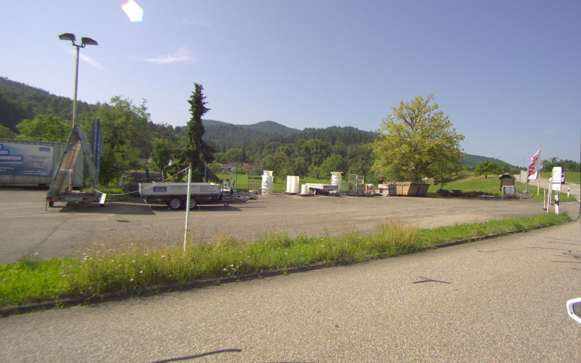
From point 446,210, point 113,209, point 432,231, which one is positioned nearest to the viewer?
point 432,231

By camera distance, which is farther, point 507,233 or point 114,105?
point 114,105

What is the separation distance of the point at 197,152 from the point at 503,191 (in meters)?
33.7

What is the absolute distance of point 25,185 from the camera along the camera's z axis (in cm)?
1819

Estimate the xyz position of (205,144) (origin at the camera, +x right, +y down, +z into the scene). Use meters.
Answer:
(-7.36, -3.17, 25.10)

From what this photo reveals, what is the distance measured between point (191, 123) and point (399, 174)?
2276 centimetres

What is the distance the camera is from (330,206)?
1559 centimetres

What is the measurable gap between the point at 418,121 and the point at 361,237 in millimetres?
27365

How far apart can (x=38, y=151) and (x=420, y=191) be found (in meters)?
31.6

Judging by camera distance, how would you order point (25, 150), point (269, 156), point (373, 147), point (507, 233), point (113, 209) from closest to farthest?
point (507, 233) < point (113, 209) < point (25, 150) < point (373, 147) < point (269, 156)

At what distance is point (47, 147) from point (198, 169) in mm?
9259

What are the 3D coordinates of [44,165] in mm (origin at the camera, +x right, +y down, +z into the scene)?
(-14786, -1045, 17768)

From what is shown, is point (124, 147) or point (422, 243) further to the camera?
point (124, 147)

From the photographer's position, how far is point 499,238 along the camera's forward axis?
28.5ft

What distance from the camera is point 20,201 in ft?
37.0

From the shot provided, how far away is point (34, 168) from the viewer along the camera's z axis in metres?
17.5

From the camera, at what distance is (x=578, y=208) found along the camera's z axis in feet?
64.6

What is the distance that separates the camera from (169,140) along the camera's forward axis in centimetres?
3178

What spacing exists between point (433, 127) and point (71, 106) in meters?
29.9

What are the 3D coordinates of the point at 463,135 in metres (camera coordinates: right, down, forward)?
(16.83, -4.57, 29.41)

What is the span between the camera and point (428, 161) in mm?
31807

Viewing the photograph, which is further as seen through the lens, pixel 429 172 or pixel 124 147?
pixel 124 147

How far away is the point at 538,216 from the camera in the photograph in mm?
12517
